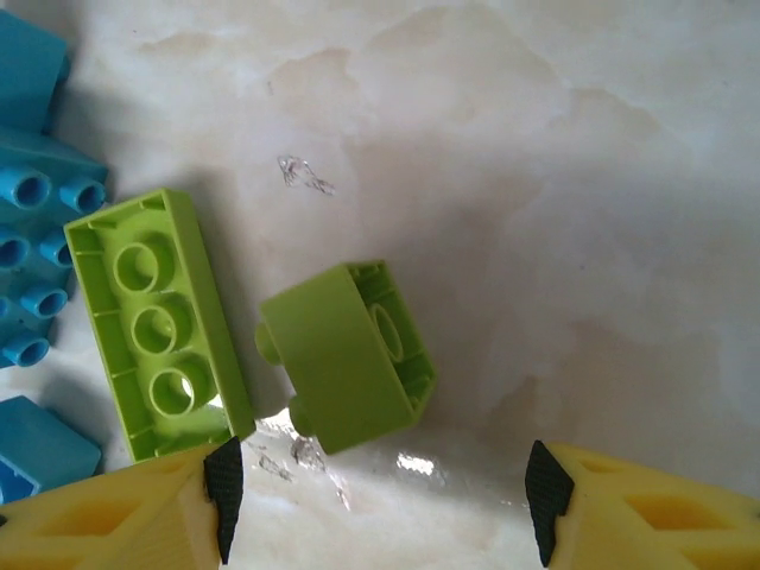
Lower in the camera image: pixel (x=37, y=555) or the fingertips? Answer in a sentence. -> In the camera image, pixel (x=37, y=555) appears lower than the fingertips.
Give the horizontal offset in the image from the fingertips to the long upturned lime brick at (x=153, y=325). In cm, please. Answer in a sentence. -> The left/right displacement of the long upturned lime brick at (x=153, y=325) relative to the tool tip is 5.8 cm left.
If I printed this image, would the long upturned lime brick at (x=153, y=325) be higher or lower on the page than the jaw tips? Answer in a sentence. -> In the image, the long upturned lime brick at (x=153, y=325) appears higher than the jaw tips.
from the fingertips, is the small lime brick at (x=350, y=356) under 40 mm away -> Yes
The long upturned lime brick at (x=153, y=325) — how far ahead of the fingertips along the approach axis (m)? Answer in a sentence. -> The forward distance from the fingertips along the approach axis to the long upturned lime brick at (x=153, y=325) is 0.034 m.
